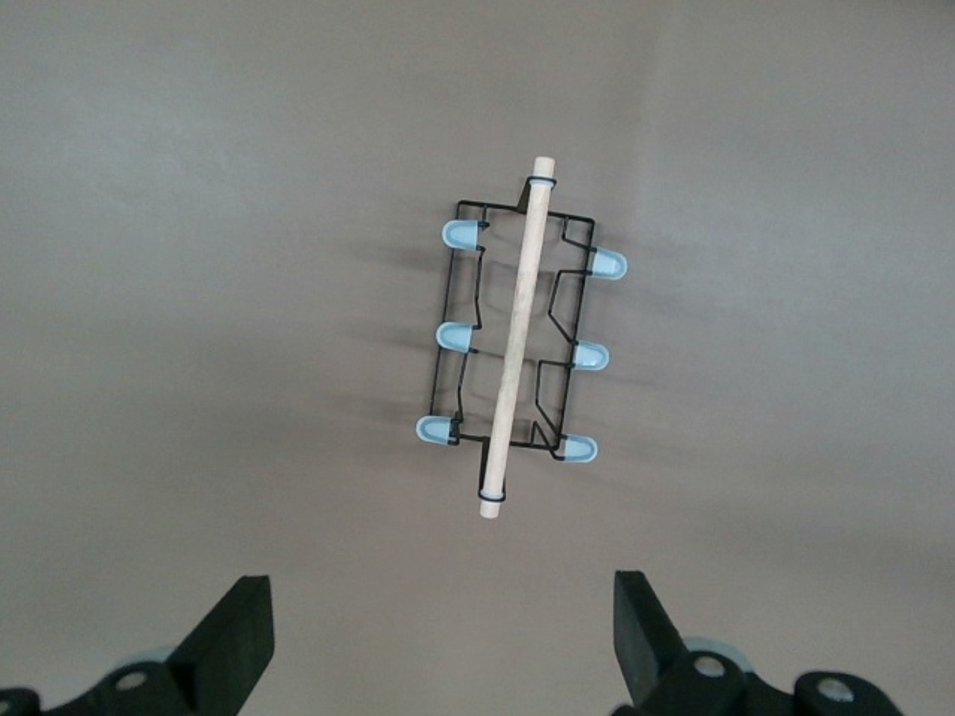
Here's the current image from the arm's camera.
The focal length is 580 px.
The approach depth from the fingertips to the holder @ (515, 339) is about 0.248 m.
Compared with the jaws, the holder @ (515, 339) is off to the right.
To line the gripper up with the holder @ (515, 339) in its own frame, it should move 0.033 m right and 0.058 m up.
